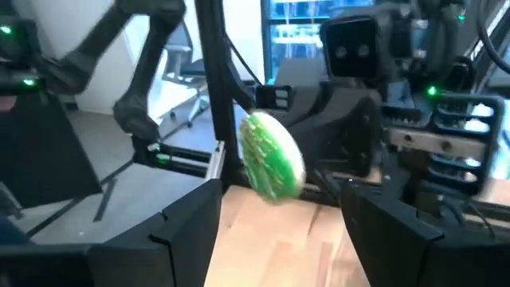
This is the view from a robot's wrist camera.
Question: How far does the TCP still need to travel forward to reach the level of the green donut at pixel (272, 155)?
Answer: 15 mm

